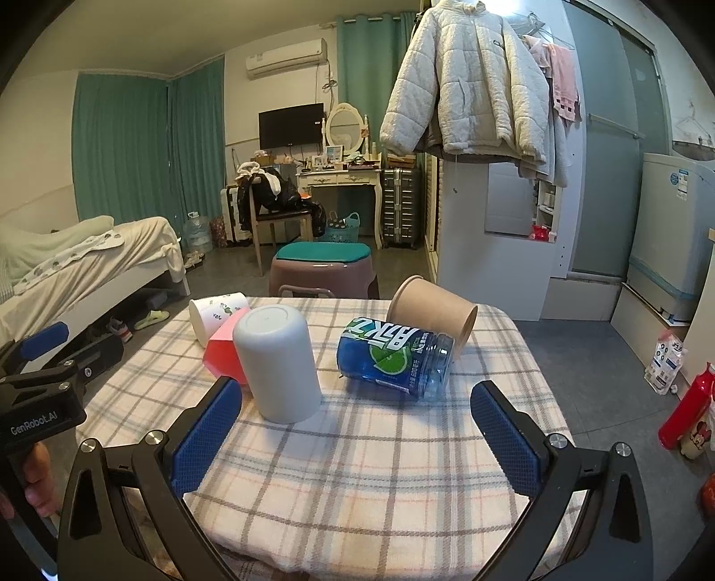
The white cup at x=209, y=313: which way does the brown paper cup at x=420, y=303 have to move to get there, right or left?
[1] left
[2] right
[1]
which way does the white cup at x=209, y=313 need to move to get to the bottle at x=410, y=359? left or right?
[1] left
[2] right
[2]
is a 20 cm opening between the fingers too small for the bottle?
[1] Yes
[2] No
[2]
